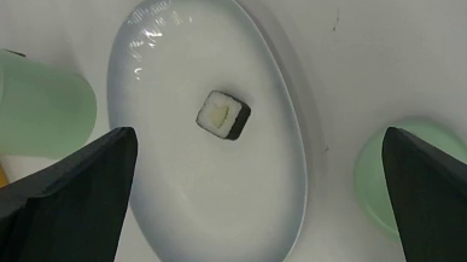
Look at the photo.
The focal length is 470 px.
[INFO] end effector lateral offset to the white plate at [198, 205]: Left: 6.3 cm
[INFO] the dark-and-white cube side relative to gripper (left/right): Left
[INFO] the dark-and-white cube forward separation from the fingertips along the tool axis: 19.0 cm
